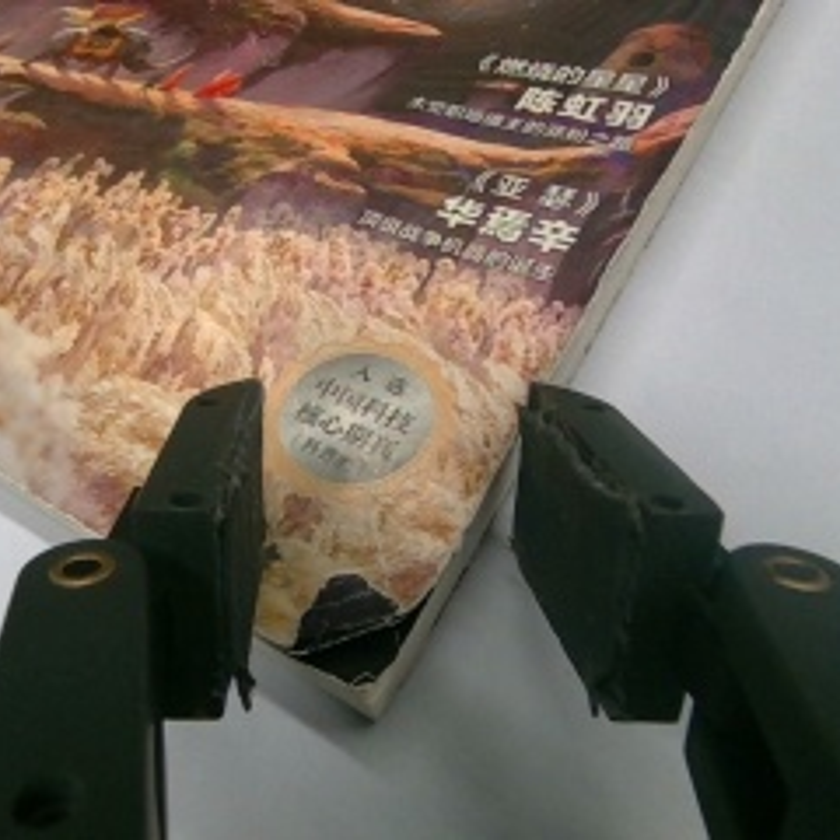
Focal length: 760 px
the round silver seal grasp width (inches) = 0.9
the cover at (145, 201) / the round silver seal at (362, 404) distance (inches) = 2.6
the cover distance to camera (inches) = 5.9
